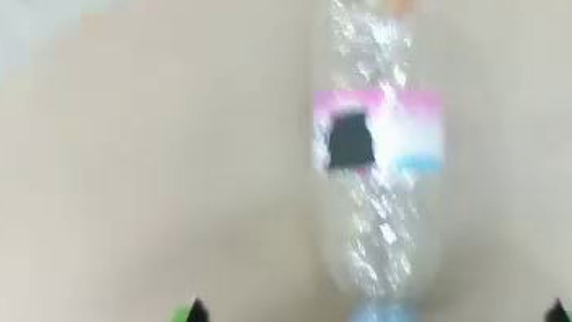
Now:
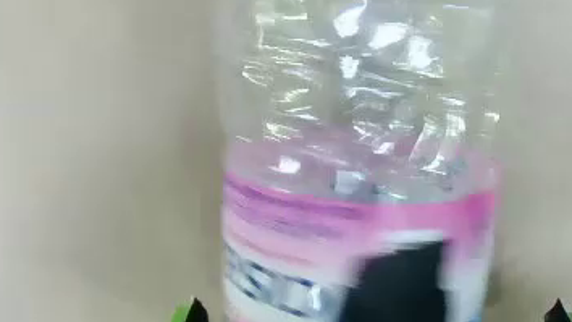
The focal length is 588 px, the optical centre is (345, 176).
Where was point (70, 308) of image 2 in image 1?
[264, 193]
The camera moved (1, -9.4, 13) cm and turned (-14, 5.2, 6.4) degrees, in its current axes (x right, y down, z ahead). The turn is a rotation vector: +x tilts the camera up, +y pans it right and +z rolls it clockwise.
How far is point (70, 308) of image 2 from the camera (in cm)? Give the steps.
In image 1: (264, 193)
Lens distortion: too large to triangulate
Depth ≈ 15.4 cm
